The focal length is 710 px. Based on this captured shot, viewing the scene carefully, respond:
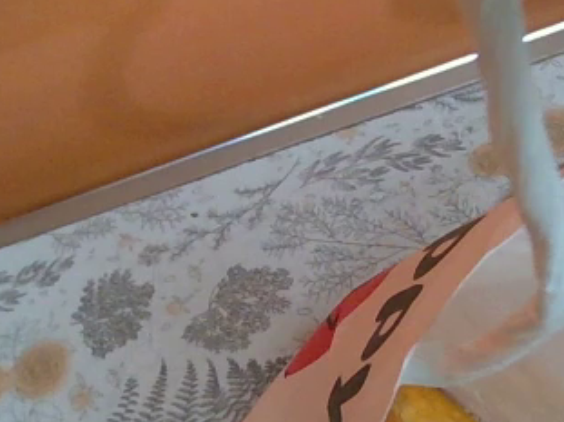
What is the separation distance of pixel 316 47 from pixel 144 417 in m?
0.269

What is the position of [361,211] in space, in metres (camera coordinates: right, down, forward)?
(0.051, 0.000, 0.447)

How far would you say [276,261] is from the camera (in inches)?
17.56

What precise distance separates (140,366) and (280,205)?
0.136 m

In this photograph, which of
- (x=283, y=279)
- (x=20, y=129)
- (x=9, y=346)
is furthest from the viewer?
(x=20, y=129)

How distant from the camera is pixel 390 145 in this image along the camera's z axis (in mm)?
469

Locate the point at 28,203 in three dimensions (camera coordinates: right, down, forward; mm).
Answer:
(-199, -5, 566)

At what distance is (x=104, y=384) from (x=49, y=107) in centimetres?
19.6

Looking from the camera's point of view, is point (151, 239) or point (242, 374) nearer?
point (242, 374)

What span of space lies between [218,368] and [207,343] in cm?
1.9

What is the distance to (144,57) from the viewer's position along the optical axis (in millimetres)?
480

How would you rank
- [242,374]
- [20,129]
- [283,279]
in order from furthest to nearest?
[20,129] → [283,279] → [242,374]

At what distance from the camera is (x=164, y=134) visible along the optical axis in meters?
0.534

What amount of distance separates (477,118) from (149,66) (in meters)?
0.220

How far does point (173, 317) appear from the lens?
0.447m

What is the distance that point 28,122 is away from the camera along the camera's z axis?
506 mm

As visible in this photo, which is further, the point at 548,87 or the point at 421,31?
the point at 421,31

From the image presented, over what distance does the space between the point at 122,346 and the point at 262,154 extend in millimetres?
162

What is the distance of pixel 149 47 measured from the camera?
476mm

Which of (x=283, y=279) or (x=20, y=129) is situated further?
(x=20, y=129)

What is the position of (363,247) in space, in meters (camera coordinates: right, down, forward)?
(0.050, 0.022, 0.431)

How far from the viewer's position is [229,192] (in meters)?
0.491

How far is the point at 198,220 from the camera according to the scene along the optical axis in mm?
486
